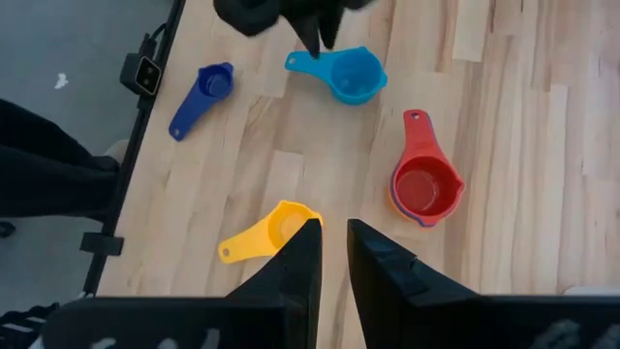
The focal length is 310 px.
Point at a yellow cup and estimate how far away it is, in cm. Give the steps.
Location: (257, 242)
Edge pixels: (223, 261), (309, 208)
Apparent size = √((309 - 223)² + (261 - 208)²) = 101 px
Physical size ≈ 13.1 cm
Depth = focal length × physical size / apparent size = 310 × 13.1 / 101 = 40.2 cm
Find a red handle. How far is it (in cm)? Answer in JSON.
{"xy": [420, 141], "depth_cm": 37.5}
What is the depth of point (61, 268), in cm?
131.7
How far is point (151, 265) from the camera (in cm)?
43.0
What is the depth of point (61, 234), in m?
1.344
